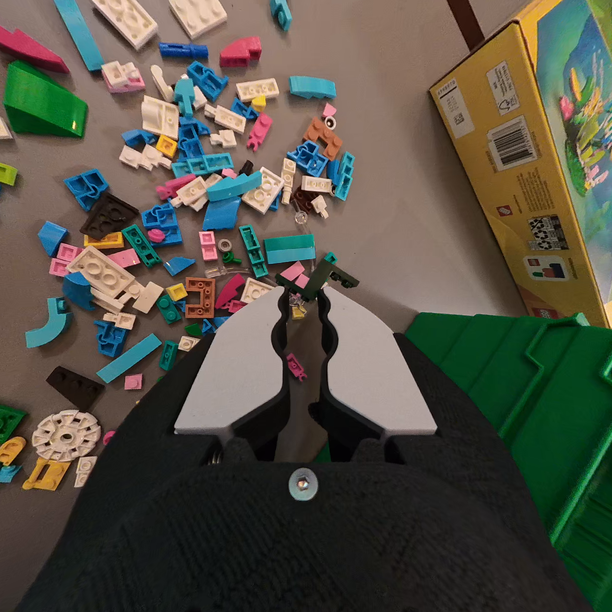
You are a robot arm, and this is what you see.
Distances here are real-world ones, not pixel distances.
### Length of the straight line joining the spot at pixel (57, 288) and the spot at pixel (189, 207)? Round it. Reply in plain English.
The 3D distance between the spot at pixel (57, 288) and the spot at pixel (189, 207) comes to 3 inches.

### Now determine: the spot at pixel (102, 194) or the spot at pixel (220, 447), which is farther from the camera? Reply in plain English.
Of the spot at pixel (102, 194) and the spot at pixel (220, 447), the one sitting further away is the spot at pixel (102, 194).

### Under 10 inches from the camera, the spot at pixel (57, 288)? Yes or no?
yes

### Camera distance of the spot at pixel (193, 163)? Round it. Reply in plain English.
The depth of the spot at pixel (193, 163) is 6 inches.

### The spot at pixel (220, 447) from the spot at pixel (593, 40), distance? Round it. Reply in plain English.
distance from the spot at pixel (220, 447) to the spot at pixel (593, 40) is roughly 12 inches

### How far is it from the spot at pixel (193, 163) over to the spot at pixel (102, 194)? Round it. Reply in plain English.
The Euclidean distance from the spot at pixel (193, 163) to the spot at pixel (102, 194) measures 2 inches.

